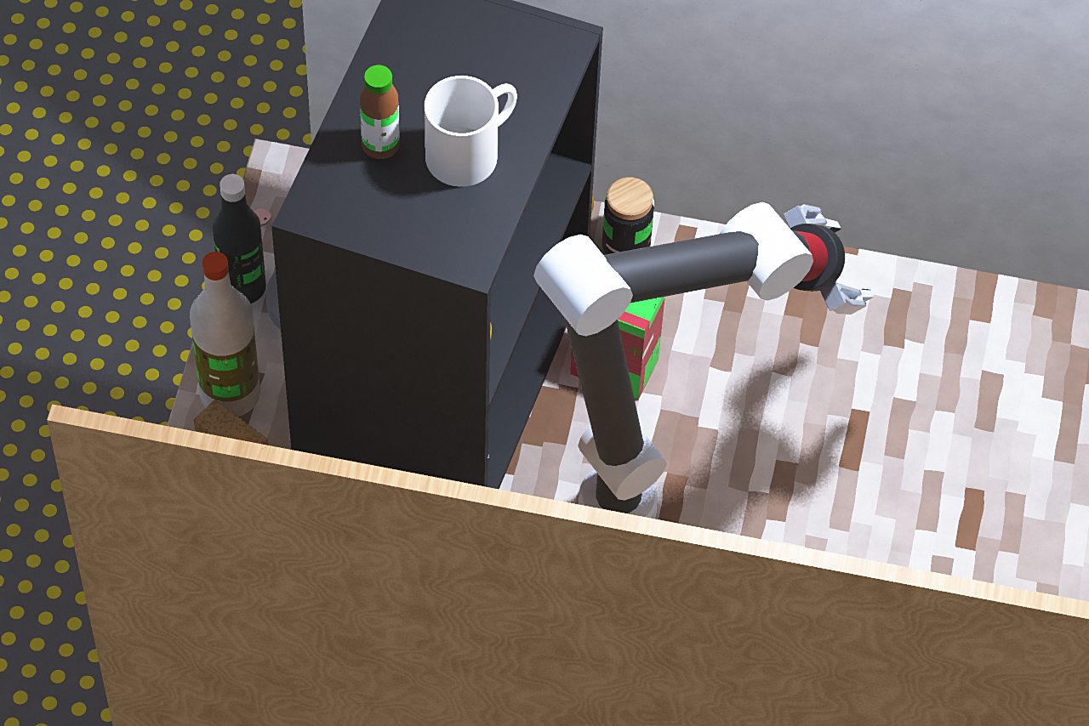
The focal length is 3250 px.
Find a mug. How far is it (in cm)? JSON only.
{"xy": [464, 128], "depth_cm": 365.2}
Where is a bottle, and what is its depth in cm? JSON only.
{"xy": [240, 239], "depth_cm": 403.7}
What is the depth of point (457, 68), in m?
3.70
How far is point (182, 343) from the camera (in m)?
5.20
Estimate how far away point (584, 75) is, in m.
3.71
